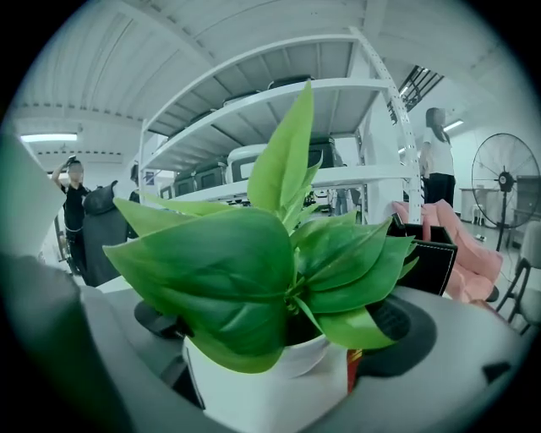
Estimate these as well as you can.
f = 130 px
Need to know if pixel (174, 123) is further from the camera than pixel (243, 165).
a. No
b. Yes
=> b.
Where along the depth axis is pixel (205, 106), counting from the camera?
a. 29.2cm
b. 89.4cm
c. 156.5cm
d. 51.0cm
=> b.
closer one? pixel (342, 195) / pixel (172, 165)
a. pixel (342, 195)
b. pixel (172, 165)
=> b.
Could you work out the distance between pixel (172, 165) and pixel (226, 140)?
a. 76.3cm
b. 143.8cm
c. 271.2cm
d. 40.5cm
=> a.
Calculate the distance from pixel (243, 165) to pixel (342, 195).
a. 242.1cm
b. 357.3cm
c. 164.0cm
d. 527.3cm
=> b.
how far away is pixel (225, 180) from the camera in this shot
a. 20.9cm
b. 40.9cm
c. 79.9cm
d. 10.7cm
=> c.
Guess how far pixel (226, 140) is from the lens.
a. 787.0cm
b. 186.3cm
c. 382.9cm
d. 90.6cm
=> d.
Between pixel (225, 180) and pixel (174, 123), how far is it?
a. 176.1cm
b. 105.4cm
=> b.
